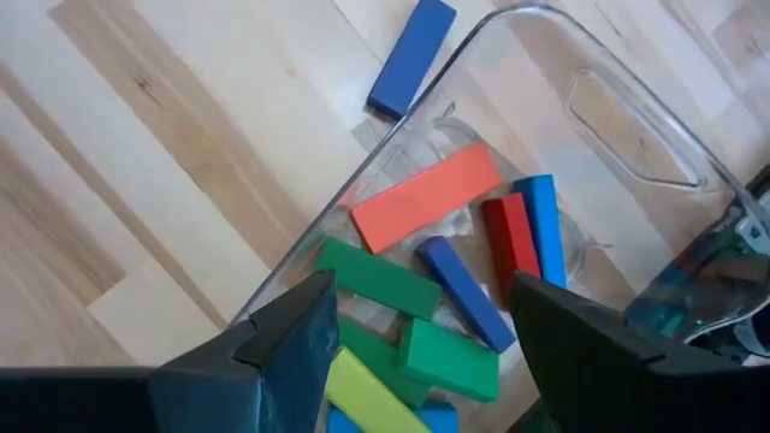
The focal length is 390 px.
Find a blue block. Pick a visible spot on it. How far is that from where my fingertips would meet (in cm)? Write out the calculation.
Where the fingertips would meet: at (429, 285), depth ~ 10.9 cm
Blue block: at (413, 54), depth ~ 23.4 cm
Forward = object depth - fingertip depth = 23.4 - 10.9 = 12.5 cm
Right of the fingertips ~ 0.2 cm
Down from the fingertips ~ -11.7 cm
Total distance = sqrt(forward**2 + right**2 + down**2) = sqrt(12.5**2 + 0.2**2 + (-11.7)**2) = 17.1 cm
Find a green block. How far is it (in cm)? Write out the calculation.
Location: (373, 277)
Opposite edges: (319, 255), (437, 305)
Apparent span = sqrt((437 - 319)**2 + (305 - 255)**2) = 128 px
Actual span ~ 7.3 cm
Depth = focal length * actual span / apparent span = 390 * 7.3 / 128 = 22.2 cm
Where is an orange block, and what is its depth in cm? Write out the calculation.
Location: (415, 202)
Opposite edges: (360, 232), (492, 162)
Apparent span = sqrt((492 - 360)**2 + (232 - 162)**2) = 149 px
Actual span ~ 9.0 cm
Depth = focal length * actual span / apparent span = 390 * 9.0 / 149 = 23.6 cm
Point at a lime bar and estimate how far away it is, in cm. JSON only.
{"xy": [359, 395], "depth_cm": 20.8}
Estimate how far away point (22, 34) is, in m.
0.208
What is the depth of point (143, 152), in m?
0.217
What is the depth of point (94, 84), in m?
0.213
